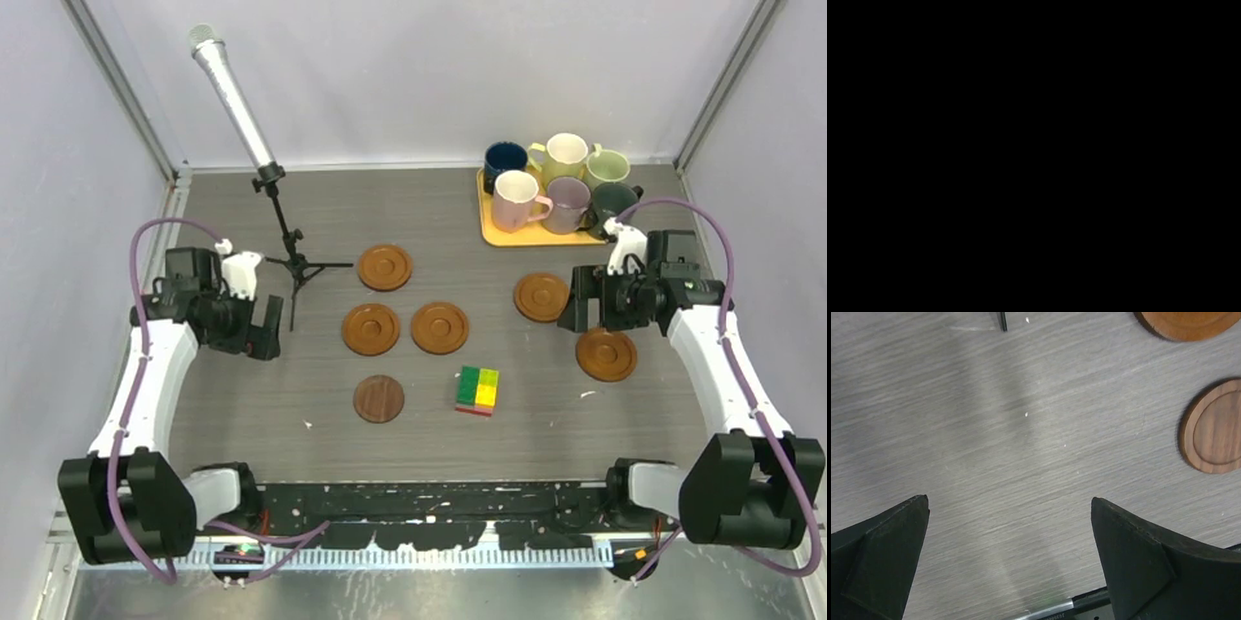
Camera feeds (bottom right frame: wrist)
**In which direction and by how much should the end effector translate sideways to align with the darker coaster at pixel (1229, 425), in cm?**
20.2 cm right

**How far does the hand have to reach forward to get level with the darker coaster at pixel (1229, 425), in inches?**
~4.3 in

